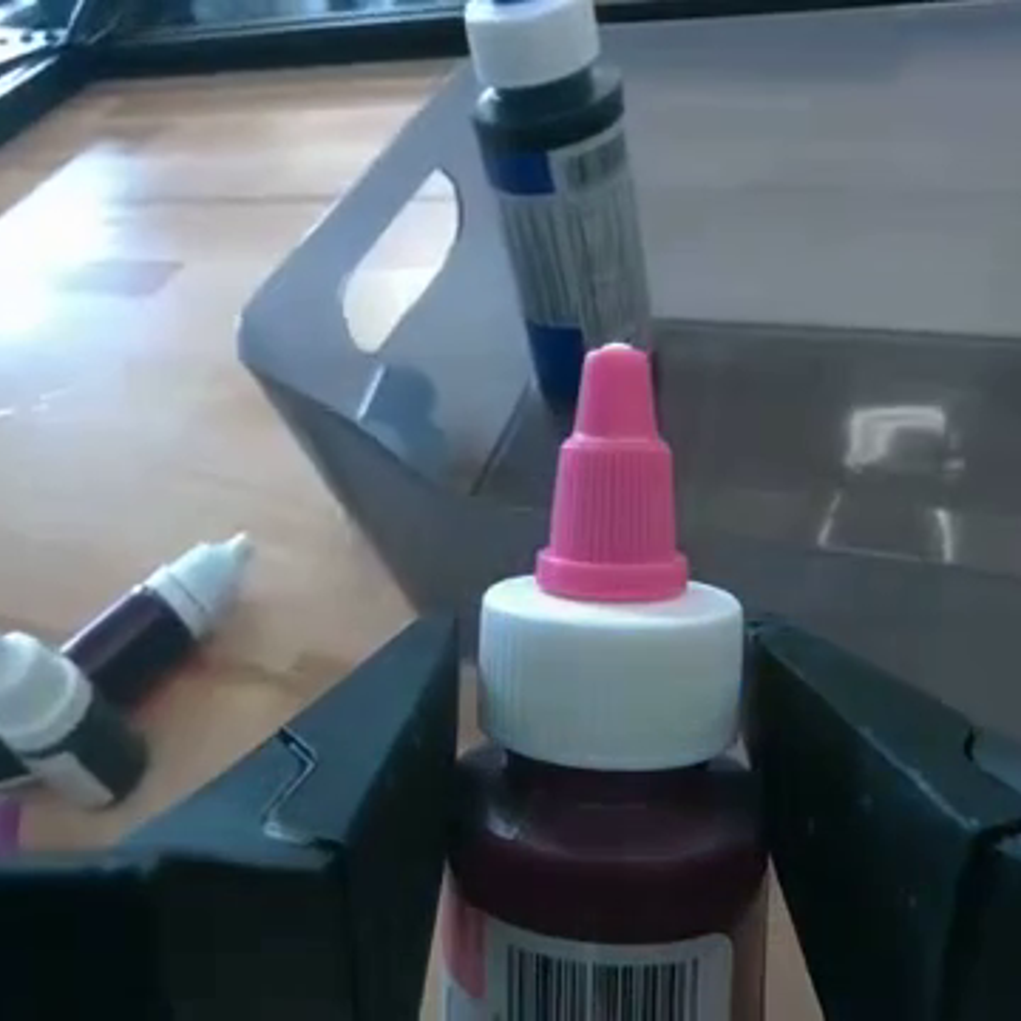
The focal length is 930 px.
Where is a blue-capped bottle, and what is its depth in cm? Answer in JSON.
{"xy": [548, 103], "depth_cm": 21.8}
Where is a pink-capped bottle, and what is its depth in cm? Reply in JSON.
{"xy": [605, 897], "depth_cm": 8.0}
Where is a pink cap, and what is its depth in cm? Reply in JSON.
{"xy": [611, 562], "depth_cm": 8.8}
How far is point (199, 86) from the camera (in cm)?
50.6
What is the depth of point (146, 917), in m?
0.03
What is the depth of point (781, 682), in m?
0.09
